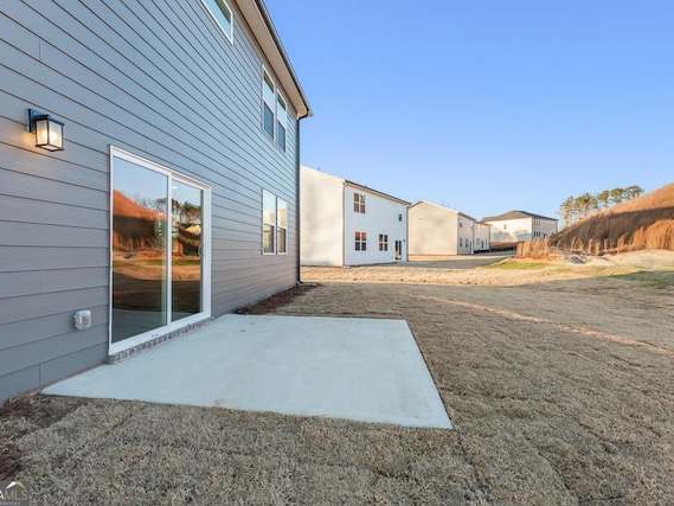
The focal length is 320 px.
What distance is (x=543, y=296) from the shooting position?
8.04 m

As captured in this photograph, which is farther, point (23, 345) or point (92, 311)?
point (92, 311)

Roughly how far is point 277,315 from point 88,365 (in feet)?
9.15

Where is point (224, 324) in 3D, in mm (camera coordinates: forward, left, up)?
(4603, 1632, -1030)

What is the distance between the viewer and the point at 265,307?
5990 millimetres

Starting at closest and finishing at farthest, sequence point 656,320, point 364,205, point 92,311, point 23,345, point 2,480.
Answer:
point 2,480 → point 23,345 → point 92,311 → point 656,320 → point 364,205

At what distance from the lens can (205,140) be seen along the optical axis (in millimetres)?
4619

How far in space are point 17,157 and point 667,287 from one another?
41.8 ft

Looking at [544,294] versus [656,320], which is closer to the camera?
[656,320]

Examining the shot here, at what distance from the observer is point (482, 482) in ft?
4.88

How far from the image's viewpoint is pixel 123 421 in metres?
1.96

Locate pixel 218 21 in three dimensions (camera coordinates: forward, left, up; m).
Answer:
(4.94, 1.84, 3.59)

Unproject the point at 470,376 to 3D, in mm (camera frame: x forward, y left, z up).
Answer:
(2862, -1191, -1098)

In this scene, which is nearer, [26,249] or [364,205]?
[26,249]

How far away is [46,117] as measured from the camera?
2267mm

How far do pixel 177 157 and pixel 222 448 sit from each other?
344cm

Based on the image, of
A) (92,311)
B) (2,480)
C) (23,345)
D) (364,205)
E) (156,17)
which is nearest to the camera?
(2,480)

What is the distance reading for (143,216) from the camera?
3.48m

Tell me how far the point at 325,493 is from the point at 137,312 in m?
3.24

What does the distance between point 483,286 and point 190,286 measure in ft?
29.5

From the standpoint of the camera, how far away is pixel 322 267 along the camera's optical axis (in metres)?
18.9

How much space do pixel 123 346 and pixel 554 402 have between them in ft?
12.4

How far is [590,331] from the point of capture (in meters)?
4.62
